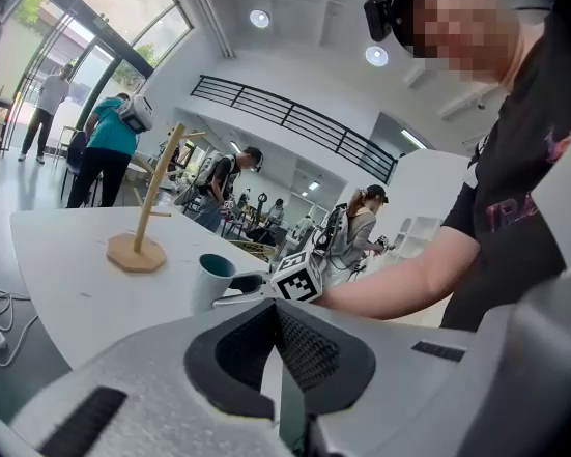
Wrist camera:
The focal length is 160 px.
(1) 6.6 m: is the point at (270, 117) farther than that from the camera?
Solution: no
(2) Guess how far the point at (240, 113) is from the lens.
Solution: 3.27 m
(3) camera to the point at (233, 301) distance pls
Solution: 0.24 m
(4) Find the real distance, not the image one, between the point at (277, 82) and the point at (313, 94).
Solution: 1.00 m
